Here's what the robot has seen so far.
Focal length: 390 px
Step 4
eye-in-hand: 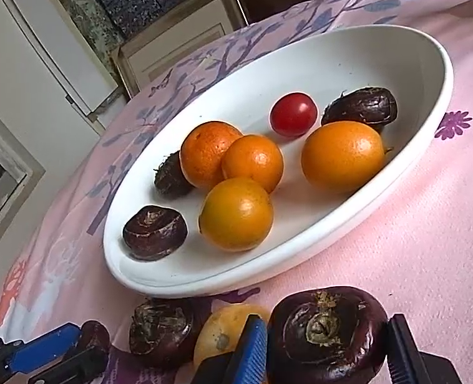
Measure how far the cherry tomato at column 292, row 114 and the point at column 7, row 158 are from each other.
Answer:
1423 mm
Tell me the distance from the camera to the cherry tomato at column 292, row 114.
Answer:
244 mm
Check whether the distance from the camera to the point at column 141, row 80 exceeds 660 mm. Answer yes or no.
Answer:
yes
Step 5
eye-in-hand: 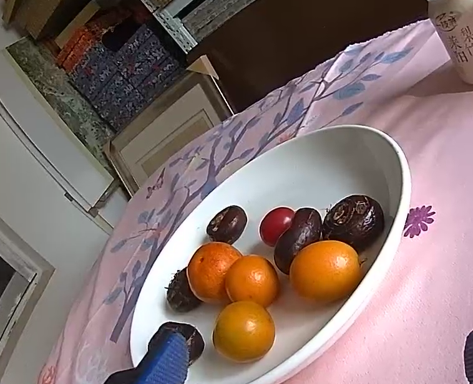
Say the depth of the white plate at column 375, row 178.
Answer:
263 mm
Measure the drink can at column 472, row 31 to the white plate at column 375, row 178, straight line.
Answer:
146 mm
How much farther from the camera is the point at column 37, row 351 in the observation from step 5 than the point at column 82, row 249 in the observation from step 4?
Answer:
781 mm
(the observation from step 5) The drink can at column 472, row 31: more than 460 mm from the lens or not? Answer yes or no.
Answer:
no
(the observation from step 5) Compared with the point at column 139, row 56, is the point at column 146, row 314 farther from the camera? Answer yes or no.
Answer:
no
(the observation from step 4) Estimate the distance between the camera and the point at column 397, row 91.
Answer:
230 mm
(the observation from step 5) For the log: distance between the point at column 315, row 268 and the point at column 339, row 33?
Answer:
1028 mm
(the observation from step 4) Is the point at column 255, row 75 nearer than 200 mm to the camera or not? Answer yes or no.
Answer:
no
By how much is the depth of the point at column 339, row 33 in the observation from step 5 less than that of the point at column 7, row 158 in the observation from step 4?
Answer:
252 mm
